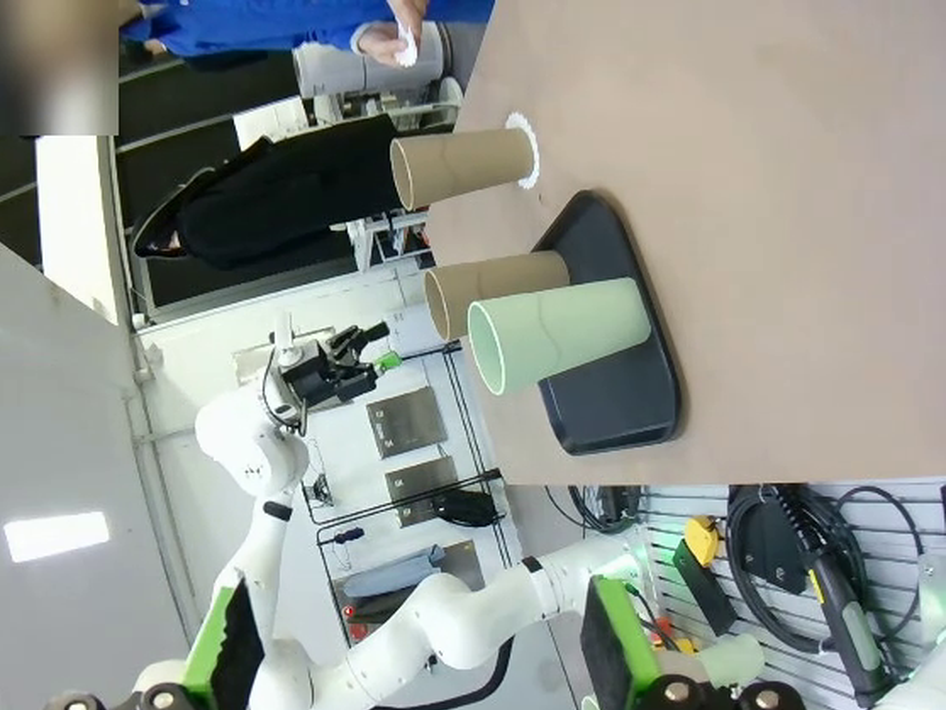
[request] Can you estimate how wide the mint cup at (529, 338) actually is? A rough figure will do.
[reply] 7 centimetres
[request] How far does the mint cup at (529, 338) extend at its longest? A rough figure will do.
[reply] 17 centimetres
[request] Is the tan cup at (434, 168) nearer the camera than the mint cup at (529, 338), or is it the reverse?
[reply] the mint cup
